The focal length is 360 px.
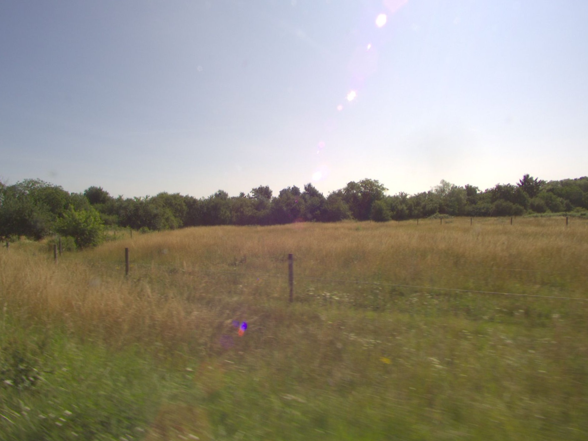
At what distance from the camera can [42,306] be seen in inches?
262

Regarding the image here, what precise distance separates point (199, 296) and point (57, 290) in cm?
391

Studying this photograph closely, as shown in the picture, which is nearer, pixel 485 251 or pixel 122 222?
pixel 485 251

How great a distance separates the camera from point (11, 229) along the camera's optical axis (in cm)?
3988

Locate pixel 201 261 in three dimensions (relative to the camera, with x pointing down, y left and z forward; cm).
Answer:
(200, 476, 1849)

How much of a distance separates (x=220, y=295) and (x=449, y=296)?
21.3 feet

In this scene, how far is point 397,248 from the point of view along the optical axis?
1706 centimetres

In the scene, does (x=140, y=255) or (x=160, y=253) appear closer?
(x=140, y=255)

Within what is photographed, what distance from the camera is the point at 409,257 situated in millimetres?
15654

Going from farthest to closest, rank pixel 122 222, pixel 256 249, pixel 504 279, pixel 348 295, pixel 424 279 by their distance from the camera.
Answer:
pixel 122 222 → pixel 256 249 → pixel 424 279 → pixel 504 279 → pixel 348 295

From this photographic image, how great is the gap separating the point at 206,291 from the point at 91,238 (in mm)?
23321

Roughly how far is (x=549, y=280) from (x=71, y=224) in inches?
1209

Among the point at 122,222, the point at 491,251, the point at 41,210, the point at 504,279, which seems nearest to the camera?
the point at 504,279

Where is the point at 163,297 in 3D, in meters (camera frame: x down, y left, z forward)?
(1.99, 3.51, 9.58)

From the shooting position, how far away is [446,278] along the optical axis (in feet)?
42.2

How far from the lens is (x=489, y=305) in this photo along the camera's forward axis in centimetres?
946

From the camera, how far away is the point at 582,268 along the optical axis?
534 inches

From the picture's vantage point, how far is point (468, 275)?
38.9ft

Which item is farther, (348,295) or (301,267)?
(301,267)

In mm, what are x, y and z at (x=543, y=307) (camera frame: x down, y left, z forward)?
(1943, -5729, 8591)

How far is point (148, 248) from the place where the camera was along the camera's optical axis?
74.8 feet

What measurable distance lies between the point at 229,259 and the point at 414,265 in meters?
9.61

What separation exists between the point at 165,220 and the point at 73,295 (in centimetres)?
6629
